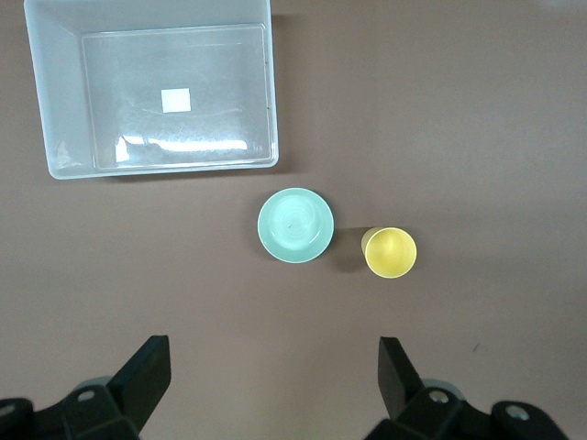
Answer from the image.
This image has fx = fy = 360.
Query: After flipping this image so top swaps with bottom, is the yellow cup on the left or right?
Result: Right.
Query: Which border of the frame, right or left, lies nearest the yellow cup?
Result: Right.
